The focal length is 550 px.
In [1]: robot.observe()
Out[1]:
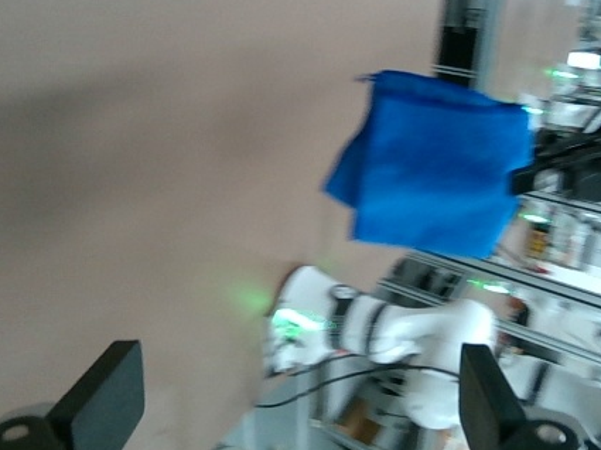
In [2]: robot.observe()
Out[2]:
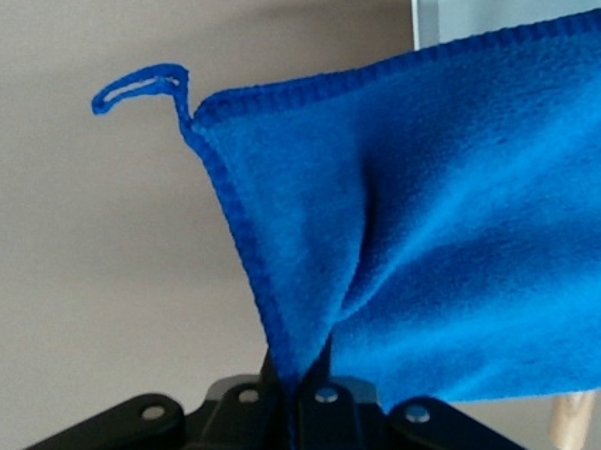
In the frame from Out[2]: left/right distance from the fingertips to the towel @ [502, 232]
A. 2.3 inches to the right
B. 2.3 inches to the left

A.

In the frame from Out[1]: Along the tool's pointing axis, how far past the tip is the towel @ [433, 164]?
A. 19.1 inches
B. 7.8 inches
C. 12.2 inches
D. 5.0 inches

C.

